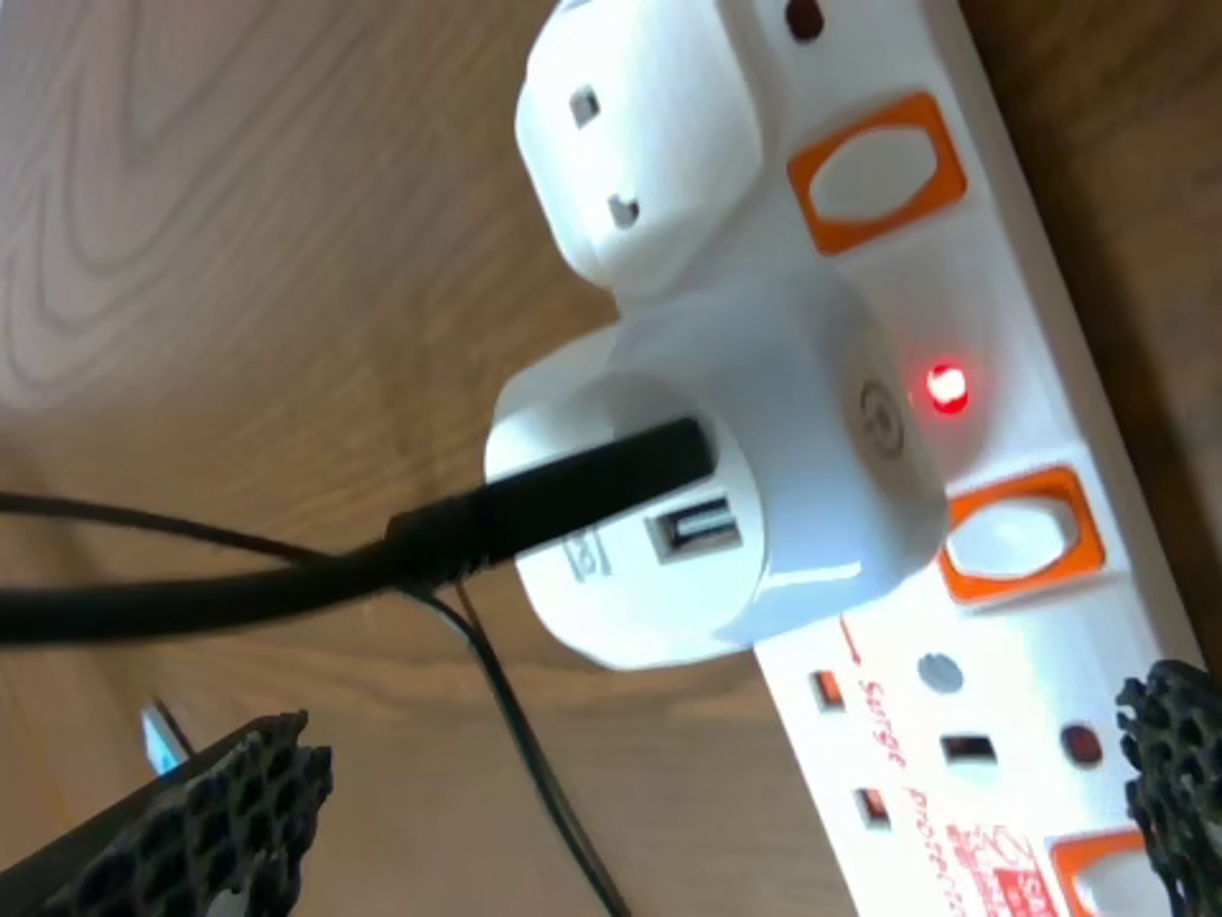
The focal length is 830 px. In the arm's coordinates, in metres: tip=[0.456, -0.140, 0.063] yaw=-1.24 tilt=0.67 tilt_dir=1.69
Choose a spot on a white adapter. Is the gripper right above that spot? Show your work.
White adapter: pixel (790, 538)
Spot straight below the gripper: (872, 610)
Error right in the image ≈ 0.003 m
Error up in the image ≈ 0.024 m
Image right, in the arm's axes = (cos(yaw), sin(yaw)) = (cos(-1.24), sin(-1.24)) = (0.325, -0.946)
Image up, in the arm's axes = (-sin(yaw), cos(yaw)) = (0.946, 0.325)
Move = error right × image right + error up × image up = 0.003 × (0.325, -0.946) + 0.024 × (0.946, 0.325) = (0.024, 0.005) m
New position = tip + move = (0.456, -0.140) + (0.024, 0.005) = (0.480, -0.135) m
Distance to move = √(0.024² + 0.005²) = 0.025 m
Lined up (within 0.02 m)? 0.025 ≥ 0.02, so no
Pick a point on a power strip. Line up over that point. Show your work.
Power strip: pixel (790, 143)
Spot straight below the gripper: (872, 610)
Error right in the image ≈ -0.016 m
Error up in the image ≈ 0.069 m
Image right, in the arm's axes = (cos(yaw), sin(yaw)) = (cos(-1.24), sin(-1.24)) = (0.325, -0.946)
Image up, in the arm's axes = (-sin(yaw), cos(yaw)) = (0.946, 0.325)
Move = error right × image right + error up × image up = -0.016 × (0.325, -0.946) + 0.069 × (0.946, 0.325) = (0.060, 0.038) m
New position = tip + move = (0.456, -0.140) + (0.060, 0.038) = (0.516, -0.102) m
Distance to move = √(0.060² + 0.038²) = 0.071 m
Lined up before moving (within 0.02 m)? 0.071 ≥ 0.02, so no
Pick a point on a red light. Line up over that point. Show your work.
Red light: pixel (948, 380)
Spot straight below the gripper: (872, 610)
Error right in the image ≈ 0.008 m
Error up in the image ≈ 0.038 m
Image right, in the arm's axes = (cos(yaw), sin(yaw)) = (cos(-1.24), sin(-1.24)) = (0.325, -0.946)
Image up, in the arm's axes = (-sin(yaw), cos(yaw)) = (0.946, 0.325)
Move = error right × image right + error up × image up = 0.008 × (0.325, -0.946) + 0.038 × (0.946, 0.325) = (0.039, 0.005) m
New position = tip + move = (0.456, -0.140) + (0.039, 0.005) = (0.495, -0.135) m
Distance to move = √(0.039² + 0.005²) = 0.039 m
Lined up before moving (within 0.02 m)? 0.039 ≥ 0.02, so no
